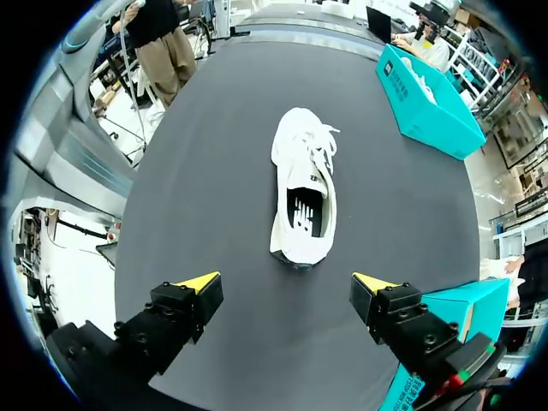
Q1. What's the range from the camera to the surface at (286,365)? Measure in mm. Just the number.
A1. 228

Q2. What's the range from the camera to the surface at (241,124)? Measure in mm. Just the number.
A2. 359

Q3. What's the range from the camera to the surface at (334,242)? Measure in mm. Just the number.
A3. 295

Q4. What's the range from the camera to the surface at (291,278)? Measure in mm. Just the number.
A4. 276

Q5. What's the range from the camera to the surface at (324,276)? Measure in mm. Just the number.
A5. 278

